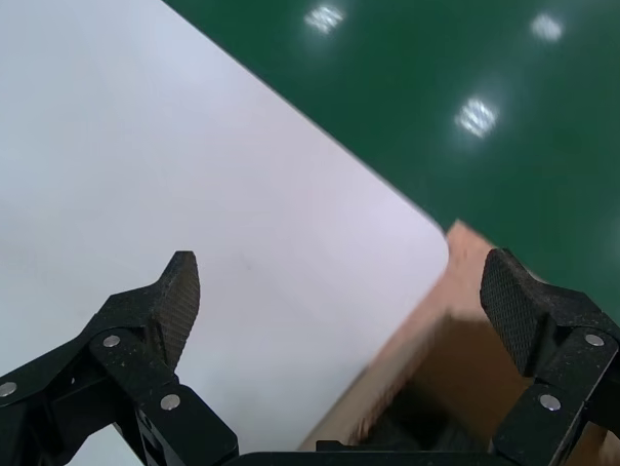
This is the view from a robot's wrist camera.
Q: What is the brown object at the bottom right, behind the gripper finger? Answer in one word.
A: Box
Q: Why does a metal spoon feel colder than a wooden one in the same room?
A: Metal conducts heat away from your hand faster than wood does.
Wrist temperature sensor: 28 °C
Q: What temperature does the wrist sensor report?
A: It reads 28 °C.
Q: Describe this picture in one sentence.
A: A robot gripper's two black fingers are held over the rounded corner of a white tabletop, with an open cardboard box beside it and a shiny green floor beyond.
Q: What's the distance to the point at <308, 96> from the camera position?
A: The camera is 603 mm from the point at <308, 96>.
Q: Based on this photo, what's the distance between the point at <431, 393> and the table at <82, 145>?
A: I'd say 464 mm.
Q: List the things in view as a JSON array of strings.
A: ["white tabletop", "cardboard box", "green floor", "black gripper fingers"]
